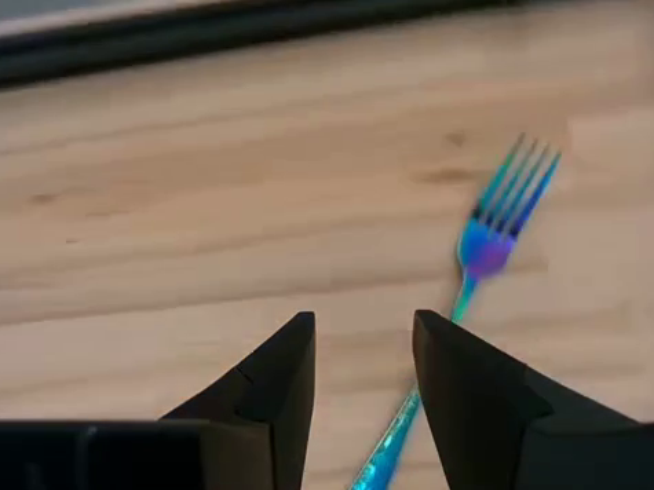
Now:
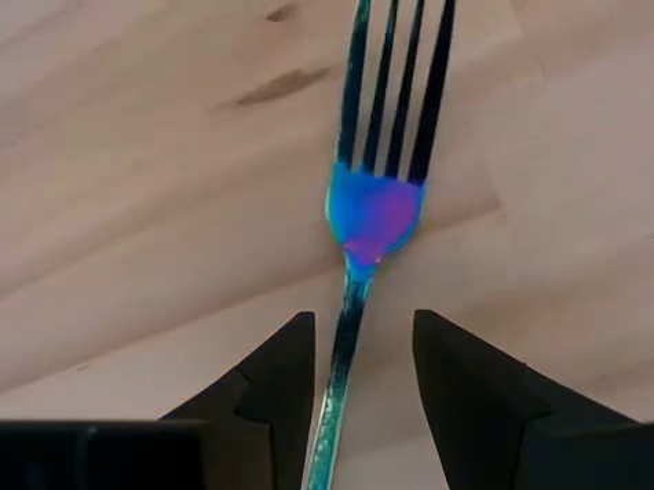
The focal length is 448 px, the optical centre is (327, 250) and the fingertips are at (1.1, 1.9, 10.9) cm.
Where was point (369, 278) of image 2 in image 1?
[474, 287]
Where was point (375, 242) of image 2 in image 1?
[480, 271]
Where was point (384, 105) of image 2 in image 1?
[506, 200]
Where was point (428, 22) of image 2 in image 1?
[543, 165]
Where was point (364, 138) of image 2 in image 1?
[488, 212]
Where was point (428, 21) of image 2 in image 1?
[543, 164]
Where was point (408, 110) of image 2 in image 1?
[518, 204]
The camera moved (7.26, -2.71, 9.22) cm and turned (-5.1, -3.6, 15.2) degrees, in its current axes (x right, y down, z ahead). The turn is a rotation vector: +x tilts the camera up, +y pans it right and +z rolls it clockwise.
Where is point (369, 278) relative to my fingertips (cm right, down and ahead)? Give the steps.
Same point in image 1: (474, 287)
Lens distortion: small
With the camera's turn undone = (474, 287) rotated by (5.1, 3.6, -15.2) degrees = (505, 203)
Parallax in x = 505 - 369 = 136 px
Pixels from centre = 505 - 327 = 178 px
Depth = (focal length * move right - pixels from centre * move ahead) / parallax = (448 * 7.26 - 178 * 9.22) / 136 = (3252.48 - 1641.16) / 136 = 1611.32 / 136 = 11.8 cm
Right of the camera = (x - centre x) * depth / focal length = (369 - 327) * 11.8 / 448 = 1.1 cm
Down from the camera = (y - centre y) * depth / focal length = (278 - 250) * 11.8 / 448 = 0.7 cm
Offset = (right, down, depth) - fingertips = (1.1, 0.7, 11.8) - (1.1, 1.9, 10.9) = (0.0, -1.2, 0.9) cm
Would closing now pinch that exact spot? maybe
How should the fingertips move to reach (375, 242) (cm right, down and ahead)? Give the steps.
Same point in image 1: (480, 271)
Lens distortion: small
With the camera's turn undone = (480, 271) rotated by (5.1, 3.6, -15.2) degrees = (507, 186)
Parallax in x = 507 - 375 = 132 px
Pixels from centre = 507 - 327 = 180 px
Depth = (focal length * move right - pixels from centre * move ahead) / parallax = (448 * 7.26 - 180 * 9.22) / 132 = (3252.48 - 1659.6) / 132 = 1592.88 / 132 = 12.1 cm
Right of the camera = (x - centre x) * depth / focal length = (375 - 327) * 12.1 / 448 = 1.3 cm
Down from the camera = (y - centre y) * depth / focal length = (242 - 250) * 12.1 / 448 = -0.2 cm
Offset = (right, down, depth) - fingertips = (1.3, -0.2, 12.1) - (1.1, 1.9, 10.9) = (0.2, -2.1, 1.2) cm
Would closing now pinch that exact spot? no
